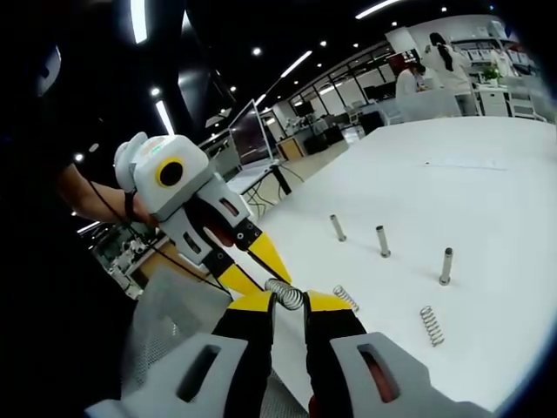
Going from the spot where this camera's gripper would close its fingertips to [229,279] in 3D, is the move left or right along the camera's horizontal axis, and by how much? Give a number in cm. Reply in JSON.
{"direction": "left", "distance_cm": 4.9}

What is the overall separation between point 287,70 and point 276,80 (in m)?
0.596

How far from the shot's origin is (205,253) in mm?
145

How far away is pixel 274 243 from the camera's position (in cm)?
47.3

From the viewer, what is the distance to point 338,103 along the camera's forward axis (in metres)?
4.896

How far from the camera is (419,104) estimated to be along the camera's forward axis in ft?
2.642

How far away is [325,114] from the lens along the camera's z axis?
5.177 meters

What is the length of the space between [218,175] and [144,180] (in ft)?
0.260

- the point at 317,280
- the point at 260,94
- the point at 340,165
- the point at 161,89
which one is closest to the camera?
the point at 317,280

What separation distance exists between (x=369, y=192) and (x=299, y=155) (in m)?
5.009

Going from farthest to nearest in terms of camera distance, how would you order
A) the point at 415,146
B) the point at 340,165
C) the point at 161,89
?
the point at 161,89
the point at 340,165
the point at 415,146

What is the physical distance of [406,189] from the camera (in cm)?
36.0

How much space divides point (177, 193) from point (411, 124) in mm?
1128

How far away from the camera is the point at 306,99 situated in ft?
17.066

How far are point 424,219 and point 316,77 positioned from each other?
20.614 feet

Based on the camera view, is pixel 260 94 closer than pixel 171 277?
No

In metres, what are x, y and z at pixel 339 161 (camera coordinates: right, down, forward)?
(0.243, -0.232, 0.784)

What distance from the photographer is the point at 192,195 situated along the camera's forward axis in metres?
0.165

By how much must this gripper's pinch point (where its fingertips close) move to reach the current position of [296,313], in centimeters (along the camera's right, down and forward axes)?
(1.2, 9.2, 12.9)

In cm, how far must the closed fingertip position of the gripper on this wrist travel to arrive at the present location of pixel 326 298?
3.7

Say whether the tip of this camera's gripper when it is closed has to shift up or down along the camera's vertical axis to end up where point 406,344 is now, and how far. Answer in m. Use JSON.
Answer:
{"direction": "down", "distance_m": 0.082}

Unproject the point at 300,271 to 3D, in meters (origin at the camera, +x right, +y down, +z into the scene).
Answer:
(0.028, 0.109, 0.335)

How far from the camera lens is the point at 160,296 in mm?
239

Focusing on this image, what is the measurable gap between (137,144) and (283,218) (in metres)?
0.481

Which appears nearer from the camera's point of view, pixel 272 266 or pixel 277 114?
pixel 272 266

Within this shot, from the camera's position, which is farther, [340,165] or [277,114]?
[277,114]

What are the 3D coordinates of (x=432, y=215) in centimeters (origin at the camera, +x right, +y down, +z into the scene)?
(26.5, 0.4, 25.5)
